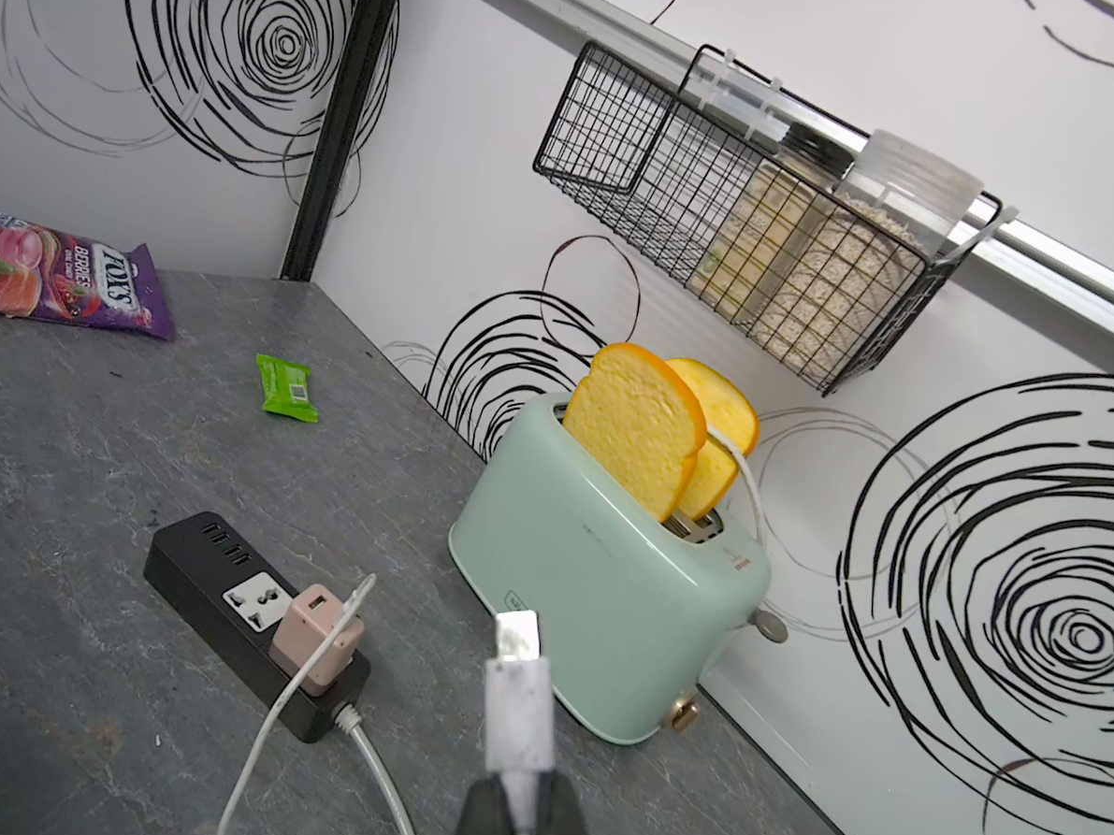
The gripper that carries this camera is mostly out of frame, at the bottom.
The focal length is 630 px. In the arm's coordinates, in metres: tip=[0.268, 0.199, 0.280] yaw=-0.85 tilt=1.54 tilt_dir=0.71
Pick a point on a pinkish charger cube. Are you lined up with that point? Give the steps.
Pinkish charger cube: pixel (317, 639)
Going straight down, the gripper lands at: (522, 807)
Offset right in the image: about -0.034 m
Offset up in the image: about 0.199 m
Image right, in the arm's axes = (cos(yaw), sin(yaw)) = (cos(-0.85), sin(-0.85)) = (0.660, -0.751)
Image up, in the arm's axes = (-sin(yaw), cos(yaw)) = (0.751, 0.660)
Move = offset right * image right + offset up * image up = -0.034 * (0.660, -0.751) + 0.199 * (0.751, 0.660) = (0.127, 0.157) m
New position = tip + move = (0.268, 0.199) + (0.127, 0.157) = (0.395, 0.356) m
Length of the move = sqrt(0.127^2 + 0.157^2) = 0.202 m
Lined up (within 0.02 m)? 0.202 >= 0.02, so no
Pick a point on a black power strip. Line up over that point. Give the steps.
Black power strip: pixel (223, 571)
Going straight down, the gripper lands at: (522, 807)
Offset right in the image: about -0.104 m
Offset up in the image: about 0.258 m
Image right, in the arm's axes = (cos(yaw), sin(yaw)) = (cos(-0.85), sin(-0.85)) = (0.660, -0.751)
Image up, in the arm's axes = (-sin(yaw), cos(yaw)) = (0.751, 0.660)
Move = offset right * image right + offset up * image up = -0.104 * (0.660, -0.751) + 0.258 * (0.751, 0.660) = (0.125, 0.248) m
New position = tip + move = (0.268, 0.199) + (0.125, 0.248) = (0.393, 0.447) m
Length of the move = sqrt(0.125^2 + 0.248^2) = 0.278 m
Already lined up (within 0.02 m)? 0.278 >= 0.02, so no
